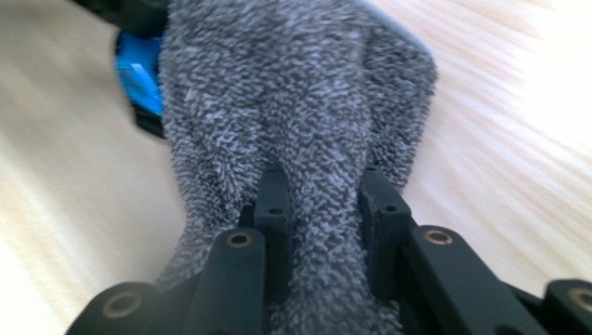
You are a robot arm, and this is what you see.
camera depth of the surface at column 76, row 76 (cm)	14.2
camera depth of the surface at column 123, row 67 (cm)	11.6
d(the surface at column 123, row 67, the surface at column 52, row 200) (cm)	5.8
